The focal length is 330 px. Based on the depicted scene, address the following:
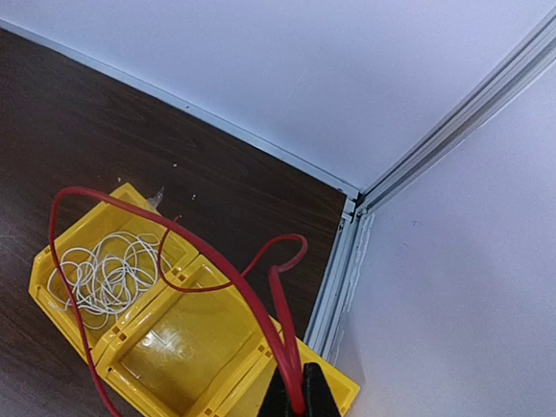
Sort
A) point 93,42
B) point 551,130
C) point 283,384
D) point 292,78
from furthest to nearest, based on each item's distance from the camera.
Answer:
point 93,42 → point 292,78 → point 551,130 → point 283,384

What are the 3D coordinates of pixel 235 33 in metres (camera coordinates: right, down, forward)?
(-0.060, -0.239, 0.399)

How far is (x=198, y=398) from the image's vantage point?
338mm

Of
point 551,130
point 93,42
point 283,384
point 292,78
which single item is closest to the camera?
point 283,384

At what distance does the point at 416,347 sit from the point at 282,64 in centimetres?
38.7

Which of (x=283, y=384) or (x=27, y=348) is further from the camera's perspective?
(x=27, y=348)

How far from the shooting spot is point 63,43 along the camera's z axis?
0.494 meters

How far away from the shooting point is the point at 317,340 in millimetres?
435

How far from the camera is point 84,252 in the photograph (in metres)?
0.343

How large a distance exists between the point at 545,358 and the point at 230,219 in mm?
404

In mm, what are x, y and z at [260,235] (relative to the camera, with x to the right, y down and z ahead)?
(-25, 39, 463)

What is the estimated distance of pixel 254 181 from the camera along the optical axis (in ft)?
1.641

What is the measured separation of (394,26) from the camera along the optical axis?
1.049ft

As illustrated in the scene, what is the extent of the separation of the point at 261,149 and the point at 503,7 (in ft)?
1.348

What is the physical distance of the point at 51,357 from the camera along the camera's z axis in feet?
0.983

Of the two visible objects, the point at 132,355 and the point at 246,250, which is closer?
the point at 132,355

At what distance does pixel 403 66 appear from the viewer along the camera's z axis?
1.173ft

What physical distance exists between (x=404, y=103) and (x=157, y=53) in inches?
15.28

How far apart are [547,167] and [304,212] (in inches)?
13.80

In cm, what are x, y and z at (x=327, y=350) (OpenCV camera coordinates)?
(7.2, 20.9, 44.5)

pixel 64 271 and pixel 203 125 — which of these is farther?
pixel 203 125

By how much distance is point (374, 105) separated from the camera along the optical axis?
421 millimetres

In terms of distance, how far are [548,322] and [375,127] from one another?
1.160 ft
